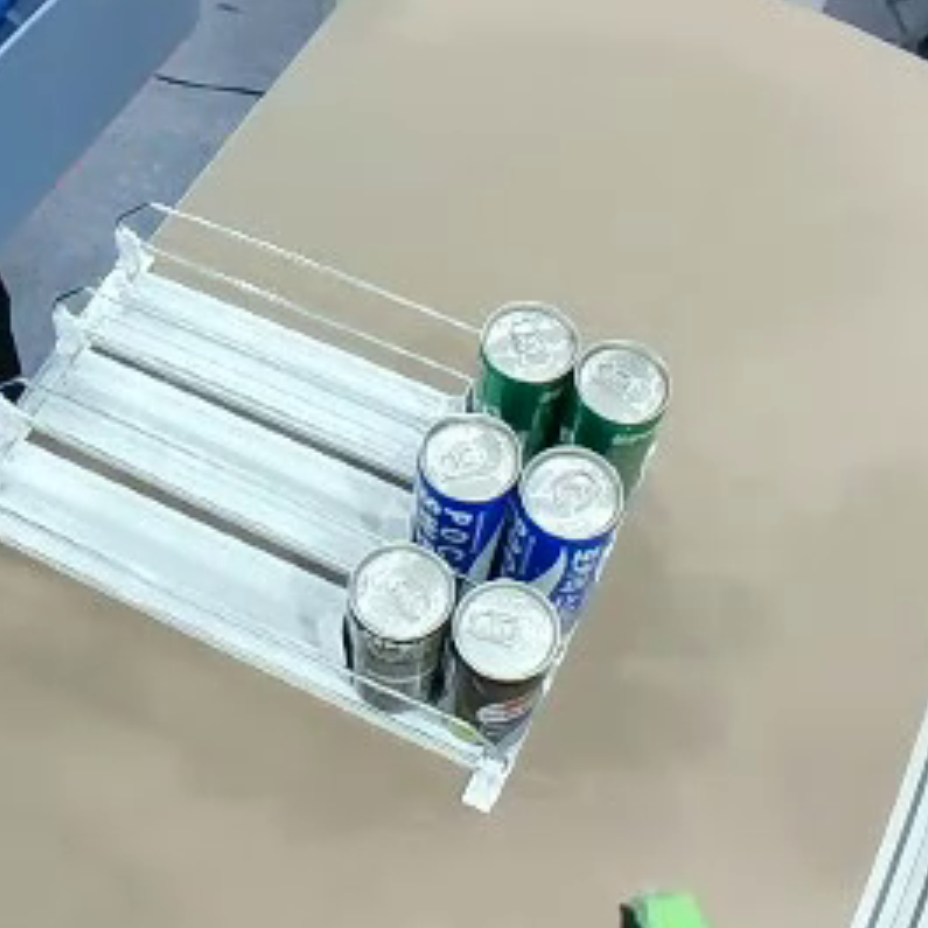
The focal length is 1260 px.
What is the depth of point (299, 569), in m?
0.740
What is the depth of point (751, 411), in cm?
78.4
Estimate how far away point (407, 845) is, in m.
0.673
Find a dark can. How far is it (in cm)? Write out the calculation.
Location: (502, 628)
Endpoints: (454, 641), (544, 679)
Size in the image = sqrt((544 - 454)^2 + (679 - 641)^2) = 98 px
True size: about 4.7 cm
Depth = focal length * true size / size in the image = 1260 * 4.7 / 98 = 60.4 cm
